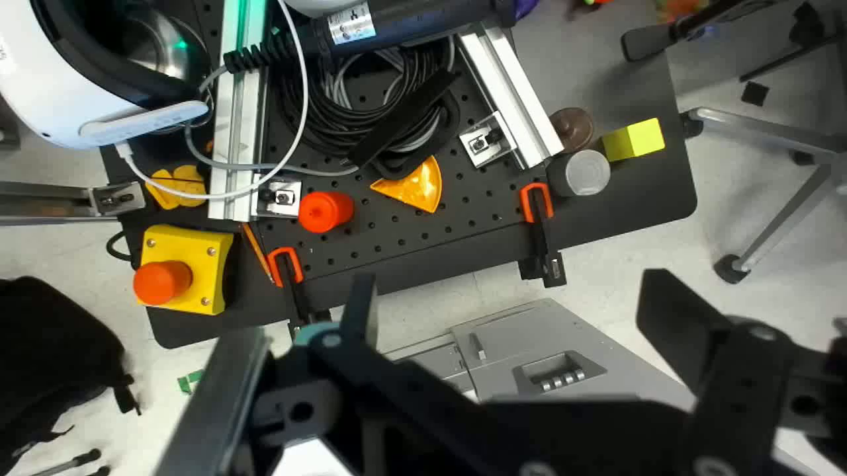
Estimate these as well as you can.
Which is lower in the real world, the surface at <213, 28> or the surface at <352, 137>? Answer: surface at <213, 28>
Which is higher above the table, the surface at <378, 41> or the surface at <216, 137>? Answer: surface at <378, 41>
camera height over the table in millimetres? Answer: 509
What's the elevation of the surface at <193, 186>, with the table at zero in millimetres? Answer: 0
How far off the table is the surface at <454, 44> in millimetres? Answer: 31
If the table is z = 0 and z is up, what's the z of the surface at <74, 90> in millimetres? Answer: 121
